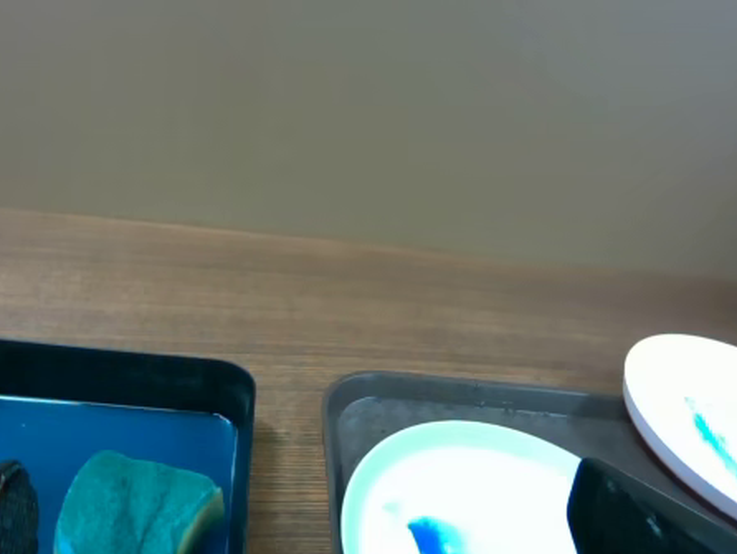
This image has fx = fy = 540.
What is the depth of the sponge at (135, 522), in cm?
25.0
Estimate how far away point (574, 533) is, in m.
0.09
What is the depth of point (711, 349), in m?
0.43
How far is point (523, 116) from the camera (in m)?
0.56
